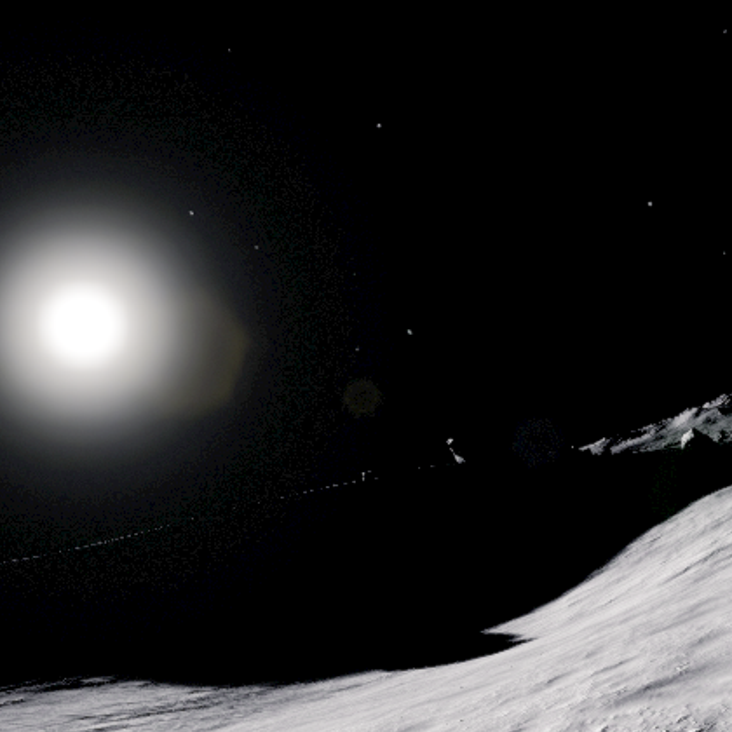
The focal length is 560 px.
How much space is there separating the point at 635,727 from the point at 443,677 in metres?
13.4

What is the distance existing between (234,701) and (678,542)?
76.3 feet

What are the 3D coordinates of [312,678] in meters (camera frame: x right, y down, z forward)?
(-2.38, 15.14, 25.81)

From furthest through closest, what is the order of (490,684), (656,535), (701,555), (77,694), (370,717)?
1. (656,535)
2. (77,694)
3. (701,555)
4. (370,717)
5. (490,684)

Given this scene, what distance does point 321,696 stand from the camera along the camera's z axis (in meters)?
20.9

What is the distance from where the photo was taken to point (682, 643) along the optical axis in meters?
5.95

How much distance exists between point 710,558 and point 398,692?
12918 mm

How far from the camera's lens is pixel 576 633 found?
46.3ft

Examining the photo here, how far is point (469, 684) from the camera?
10.3 m

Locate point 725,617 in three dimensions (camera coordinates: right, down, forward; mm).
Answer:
(4873, 3436, 6650)

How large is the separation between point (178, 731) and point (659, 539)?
89.7ft

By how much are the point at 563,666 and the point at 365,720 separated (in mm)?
3993

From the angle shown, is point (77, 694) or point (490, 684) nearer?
point (490, 684)

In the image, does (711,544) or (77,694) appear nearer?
(711,544)

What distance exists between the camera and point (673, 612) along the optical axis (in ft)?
30.9

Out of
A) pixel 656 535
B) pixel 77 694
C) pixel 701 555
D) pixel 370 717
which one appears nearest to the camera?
pixel 370 717

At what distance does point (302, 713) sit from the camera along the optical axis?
52.7ft

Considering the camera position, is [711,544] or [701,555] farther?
[711,544]

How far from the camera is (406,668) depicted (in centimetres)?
2278

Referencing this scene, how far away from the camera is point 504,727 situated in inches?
201

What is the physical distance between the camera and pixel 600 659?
23.5 ft

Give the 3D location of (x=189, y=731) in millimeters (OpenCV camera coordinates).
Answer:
(-5716, 12231, 18255)

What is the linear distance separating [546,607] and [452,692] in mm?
19621
